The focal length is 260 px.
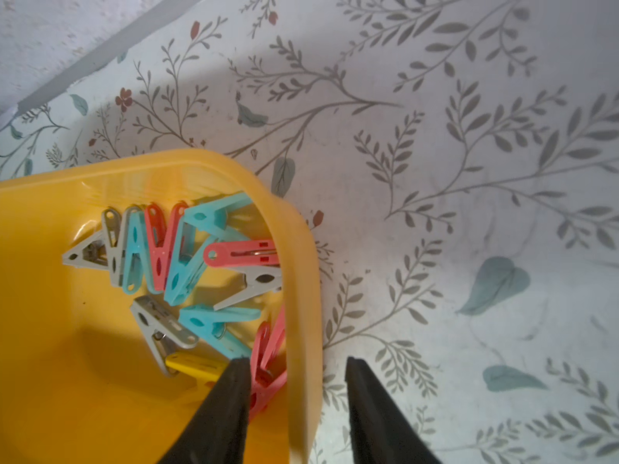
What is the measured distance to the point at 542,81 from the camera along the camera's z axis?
11.8cm

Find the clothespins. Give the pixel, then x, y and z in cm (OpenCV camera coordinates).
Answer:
(177,257), at (-8.7, 1.6, 16.7)

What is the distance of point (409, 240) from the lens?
0.450 ft

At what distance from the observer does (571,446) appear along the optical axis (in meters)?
0.118

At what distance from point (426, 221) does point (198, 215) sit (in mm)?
132

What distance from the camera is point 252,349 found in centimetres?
15.7

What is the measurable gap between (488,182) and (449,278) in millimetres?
46

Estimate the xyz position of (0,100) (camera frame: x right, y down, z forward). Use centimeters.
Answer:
(-35.5, -14.1, 27.7)

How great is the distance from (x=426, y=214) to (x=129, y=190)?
17.5 cm

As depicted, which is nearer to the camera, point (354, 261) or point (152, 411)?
point (354, 261)

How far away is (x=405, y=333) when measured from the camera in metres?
0.138

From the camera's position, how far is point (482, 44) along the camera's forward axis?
0.410 feet

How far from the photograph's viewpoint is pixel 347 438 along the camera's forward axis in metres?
0.149

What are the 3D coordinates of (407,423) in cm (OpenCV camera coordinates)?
(2.5, 4.6, 6.8)

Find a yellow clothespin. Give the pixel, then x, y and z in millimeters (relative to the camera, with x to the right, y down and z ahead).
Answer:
[194, 364], at (-76, 81, 168)

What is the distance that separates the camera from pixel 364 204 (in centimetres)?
14.4

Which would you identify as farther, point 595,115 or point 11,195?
point 11,195

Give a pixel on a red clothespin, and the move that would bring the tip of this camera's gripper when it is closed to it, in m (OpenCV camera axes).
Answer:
(269, 345), offset (-0.020, 0.014, 0.058)

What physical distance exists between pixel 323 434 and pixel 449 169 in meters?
0.152

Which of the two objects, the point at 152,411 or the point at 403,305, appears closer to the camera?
the point at 403,305
